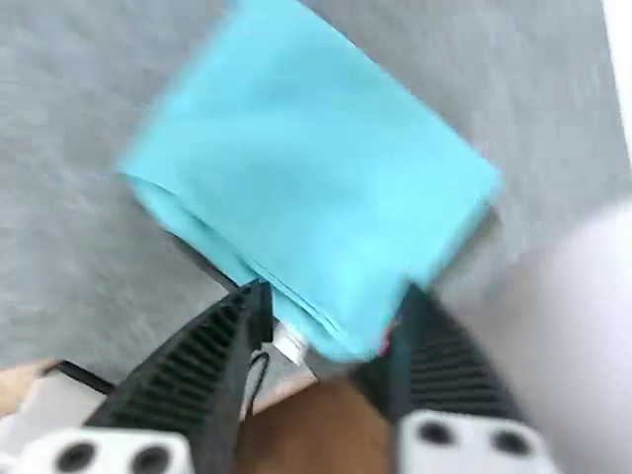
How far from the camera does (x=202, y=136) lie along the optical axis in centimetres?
22.8

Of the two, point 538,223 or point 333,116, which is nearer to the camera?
point 333,116

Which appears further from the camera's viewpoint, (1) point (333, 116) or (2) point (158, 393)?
(1) point (333, 116)

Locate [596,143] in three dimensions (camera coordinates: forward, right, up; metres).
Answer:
(0.355, 0.226, 0.069)

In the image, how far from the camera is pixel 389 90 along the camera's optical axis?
0.843 ft

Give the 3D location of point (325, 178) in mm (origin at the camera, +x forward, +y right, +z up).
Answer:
(248, 8, 29)

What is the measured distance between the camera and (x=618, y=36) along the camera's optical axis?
1.115ft

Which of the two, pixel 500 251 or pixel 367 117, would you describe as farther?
pixel 500 251

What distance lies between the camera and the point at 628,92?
0.351 m

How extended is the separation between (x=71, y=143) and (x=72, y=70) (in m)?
0.040

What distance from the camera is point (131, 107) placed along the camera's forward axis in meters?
0.258

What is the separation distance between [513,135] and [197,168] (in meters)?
0.237

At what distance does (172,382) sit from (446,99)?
284 millimetres

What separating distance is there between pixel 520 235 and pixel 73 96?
0.329m

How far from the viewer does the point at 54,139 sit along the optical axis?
0.250m

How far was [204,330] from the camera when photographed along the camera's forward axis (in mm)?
108

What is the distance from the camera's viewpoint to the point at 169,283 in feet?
0.907

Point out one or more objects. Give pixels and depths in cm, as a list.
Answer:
- teal shirt [307, 189]: 24.5 cm
